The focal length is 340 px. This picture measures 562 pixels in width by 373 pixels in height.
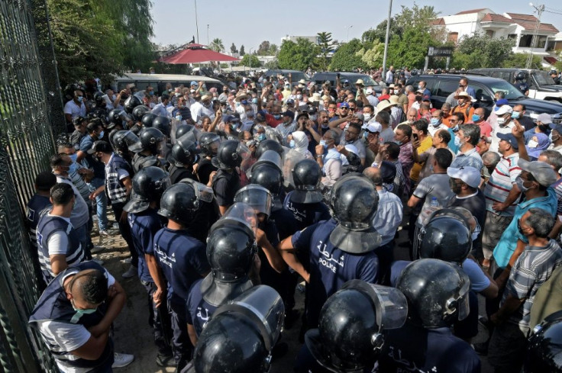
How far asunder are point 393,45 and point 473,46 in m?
17.0

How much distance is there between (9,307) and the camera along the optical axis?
2.12 m

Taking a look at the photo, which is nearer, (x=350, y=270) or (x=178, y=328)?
(x=350, y=270)

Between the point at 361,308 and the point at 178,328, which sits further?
the point at 178,328

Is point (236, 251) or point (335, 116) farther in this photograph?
point (335, 116)

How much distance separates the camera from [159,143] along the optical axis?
524cm

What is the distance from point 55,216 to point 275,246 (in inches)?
80.8

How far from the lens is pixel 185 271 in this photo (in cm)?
273

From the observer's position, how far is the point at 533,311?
8.50ft

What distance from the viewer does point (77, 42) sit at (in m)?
10.2

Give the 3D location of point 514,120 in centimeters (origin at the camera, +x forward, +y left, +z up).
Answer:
(497, -344, 97)

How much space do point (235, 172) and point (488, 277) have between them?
117 inches

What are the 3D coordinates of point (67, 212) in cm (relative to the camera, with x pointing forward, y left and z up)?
(319, 202, -25)

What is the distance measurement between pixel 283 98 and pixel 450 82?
19.5ft

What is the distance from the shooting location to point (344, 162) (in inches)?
191

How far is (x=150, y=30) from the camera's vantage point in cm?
2238

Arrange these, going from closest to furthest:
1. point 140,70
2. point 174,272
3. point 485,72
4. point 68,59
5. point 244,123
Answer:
point 174,272 < point 244,123 < point 68,59 < point 485,72 < point 140,70

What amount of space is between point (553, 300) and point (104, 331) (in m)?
3.30

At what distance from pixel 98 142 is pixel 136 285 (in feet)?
7.11

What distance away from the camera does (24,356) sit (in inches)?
93.0

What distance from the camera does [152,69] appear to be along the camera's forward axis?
22.6 meters

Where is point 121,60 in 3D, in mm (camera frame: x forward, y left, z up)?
(16703, 7889, 6243)

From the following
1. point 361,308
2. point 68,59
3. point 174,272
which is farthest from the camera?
point 68,59
